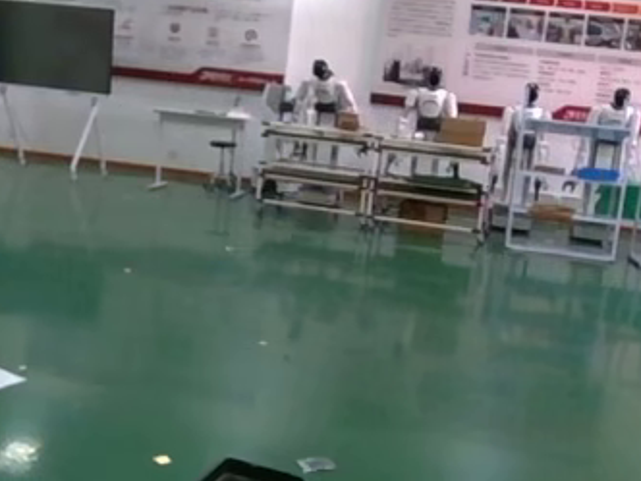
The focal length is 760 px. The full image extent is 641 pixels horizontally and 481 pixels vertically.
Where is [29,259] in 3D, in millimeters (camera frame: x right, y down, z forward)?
(-1627, 111, 4318)

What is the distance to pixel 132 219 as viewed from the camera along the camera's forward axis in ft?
18.39

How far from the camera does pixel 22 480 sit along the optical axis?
2.10 metres

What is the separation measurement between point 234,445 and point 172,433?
0.685 ft

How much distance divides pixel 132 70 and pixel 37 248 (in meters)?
3.03

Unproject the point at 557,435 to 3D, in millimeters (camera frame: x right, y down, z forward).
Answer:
(868, 716, 2714)

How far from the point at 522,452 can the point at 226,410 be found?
3.407 feet

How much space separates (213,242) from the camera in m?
5.18

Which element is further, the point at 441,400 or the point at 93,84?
the point at 93,84

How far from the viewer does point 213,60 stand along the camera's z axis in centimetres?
697.3

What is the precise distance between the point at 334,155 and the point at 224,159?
1136 mm

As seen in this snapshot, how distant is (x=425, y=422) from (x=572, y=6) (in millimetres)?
4770

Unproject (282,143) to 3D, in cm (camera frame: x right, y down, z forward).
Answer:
(-32.0, -83.0, 660.4)

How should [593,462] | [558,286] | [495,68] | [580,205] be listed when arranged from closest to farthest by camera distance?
[593,462] < [558,286] < [580,205] < [495,68]

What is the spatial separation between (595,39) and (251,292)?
12.988 ft

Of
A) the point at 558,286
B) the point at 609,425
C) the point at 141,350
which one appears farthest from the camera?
the point at 558,286

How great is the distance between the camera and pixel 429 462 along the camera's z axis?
2428 millimetres

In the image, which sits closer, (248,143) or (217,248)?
(217,248)

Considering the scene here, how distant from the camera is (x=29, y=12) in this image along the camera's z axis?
6.98m

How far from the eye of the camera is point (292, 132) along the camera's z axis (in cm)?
635.1

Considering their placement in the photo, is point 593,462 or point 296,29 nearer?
point 593,462

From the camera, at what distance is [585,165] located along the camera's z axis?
582.5 centimetres

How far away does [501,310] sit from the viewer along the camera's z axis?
13.902 feet
